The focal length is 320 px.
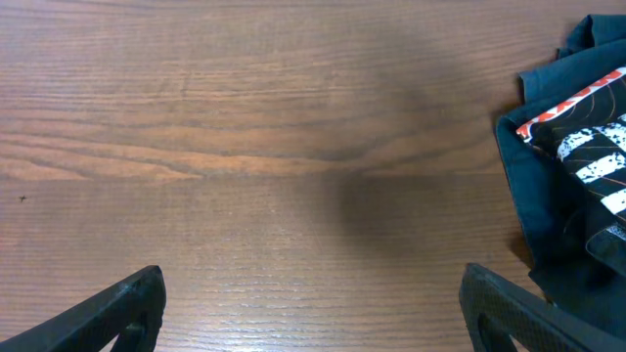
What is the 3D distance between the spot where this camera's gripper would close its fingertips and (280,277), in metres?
0.16

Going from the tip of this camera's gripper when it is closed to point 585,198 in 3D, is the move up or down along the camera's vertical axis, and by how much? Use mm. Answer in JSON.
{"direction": "up", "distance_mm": 21}

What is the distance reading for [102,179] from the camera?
28.4 cm

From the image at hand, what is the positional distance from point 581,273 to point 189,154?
0.30 metres

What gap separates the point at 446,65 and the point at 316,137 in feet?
0.48

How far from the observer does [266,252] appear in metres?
0.25

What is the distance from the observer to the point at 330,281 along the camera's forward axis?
0.798 feet

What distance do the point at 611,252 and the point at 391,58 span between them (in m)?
0.23

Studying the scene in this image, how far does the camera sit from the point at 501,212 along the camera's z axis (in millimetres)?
252

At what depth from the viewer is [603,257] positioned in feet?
0.57

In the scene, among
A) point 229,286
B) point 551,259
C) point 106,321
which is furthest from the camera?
point 229,286

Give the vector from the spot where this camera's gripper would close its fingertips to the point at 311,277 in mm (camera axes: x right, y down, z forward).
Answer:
(1, 44, 150)

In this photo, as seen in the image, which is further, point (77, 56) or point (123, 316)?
point (77, 56)

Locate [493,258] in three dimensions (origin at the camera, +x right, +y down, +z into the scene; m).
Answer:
(0.140, 0.064, 0.241)

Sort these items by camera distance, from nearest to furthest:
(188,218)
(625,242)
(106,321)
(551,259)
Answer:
(106,321) < (625,242) < (551,259) < (188,218)

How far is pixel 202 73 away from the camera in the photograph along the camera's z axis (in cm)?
31.7

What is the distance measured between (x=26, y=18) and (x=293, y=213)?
1.270ft

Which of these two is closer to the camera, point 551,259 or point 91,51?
point 551,259

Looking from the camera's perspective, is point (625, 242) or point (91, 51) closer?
point (625, 242)

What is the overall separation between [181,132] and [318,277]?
0.592 ft

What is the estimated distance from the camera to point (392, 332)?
22.8cm

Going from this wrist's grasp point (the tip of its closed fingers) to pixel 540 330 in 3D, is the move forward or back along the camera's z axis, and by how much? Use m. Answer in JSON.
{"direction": "back", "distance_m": 0.031}

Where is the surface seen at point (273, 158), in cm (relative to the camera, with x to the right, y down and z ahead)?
(-3.2, -1.4, 28.1)

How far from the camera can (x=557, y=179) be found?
24.6cm

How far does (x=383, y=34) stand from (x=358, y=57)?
38mm

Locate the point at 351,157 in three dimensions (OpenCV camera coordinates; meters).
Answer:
(0.036, -0.014, 0.277)

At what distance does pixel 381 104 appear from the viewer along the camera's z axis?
293 mm
